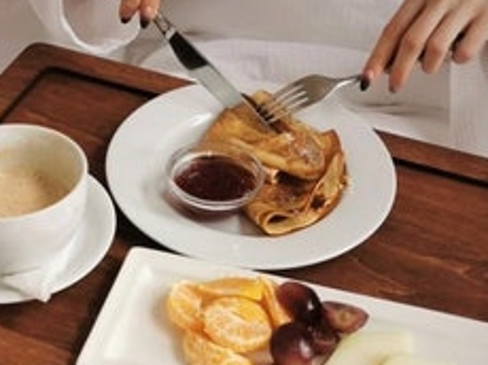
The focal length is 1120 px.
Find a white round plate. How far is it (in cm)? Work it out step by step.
Pixel: (236, 230)
Opposite edges: (107, 166), (391, 209)
Span in the image = sqrt((391 - 107)**2 + (209 - 166)**2) = 287 px
True span ~ 21.3 cm
Depth = focal length * true span / span in the image = 1120 * 21.3 / 287 = 83.1 cm
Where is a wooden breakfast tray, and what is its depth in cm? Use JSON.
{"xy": [406, 262], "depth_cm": 79.8}
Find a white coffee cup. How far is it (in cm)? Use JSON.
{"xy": [7, 194], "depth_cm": 76.4}
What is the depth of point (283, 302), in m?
0.729
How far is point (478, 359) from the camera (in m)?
0.711
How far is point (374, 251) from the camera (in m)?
0.806
